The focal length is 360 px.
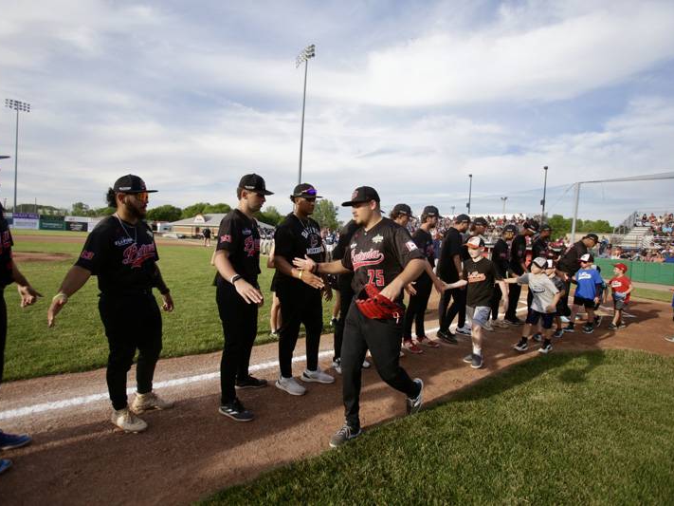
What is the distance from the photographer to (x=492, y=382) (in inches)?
179

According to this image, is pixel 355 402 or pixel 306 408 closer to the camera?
pixel 355 402

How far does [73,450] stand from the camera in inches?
112

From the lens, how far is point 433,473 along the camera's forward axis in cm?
264

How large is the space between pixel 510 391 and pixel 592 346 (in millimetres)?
3542

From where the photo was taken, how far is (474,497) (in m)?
2.43

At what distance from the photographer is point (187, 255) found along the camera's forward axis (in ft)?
70.8

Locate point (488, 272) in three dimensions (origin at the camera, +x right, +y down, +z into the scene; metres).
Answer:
(2.25, 0.30, 5.35)

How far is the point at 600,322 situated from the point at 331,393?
7.77 m

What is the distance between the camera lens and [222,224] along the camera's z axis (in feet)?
11.2

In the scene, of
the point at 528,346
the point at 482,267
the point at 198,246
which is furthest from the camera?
the point at 198,246

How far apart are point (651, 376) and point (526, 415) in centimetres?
273

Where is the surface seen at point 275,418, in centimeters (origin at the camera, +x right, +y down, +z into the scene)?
(-59, 159, 347)

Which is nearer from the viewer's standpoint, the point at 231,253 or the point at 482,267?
the point at 231,253

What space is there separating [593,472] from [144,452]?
3.50 meters

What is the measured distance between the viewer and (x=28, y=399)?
3.59 metres

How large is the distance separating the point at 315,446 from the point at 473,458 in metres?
1.27

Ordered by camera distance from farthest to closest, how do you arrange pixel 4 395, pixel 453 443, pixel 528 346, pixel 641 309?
pixel 641 309 → pixel 528 346 → pixel 4 395 → pixel 453 443

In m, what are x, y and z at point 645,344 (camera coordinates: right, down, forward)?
(5.86, 1.73, 6.87)

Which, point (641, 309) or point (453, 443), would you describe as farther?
point (641, 309)

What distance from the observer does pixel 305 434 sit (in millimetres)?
3221

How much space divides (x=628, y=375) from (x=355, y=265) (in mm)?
4395

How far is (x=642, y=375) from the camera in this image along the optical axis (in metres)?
4.90
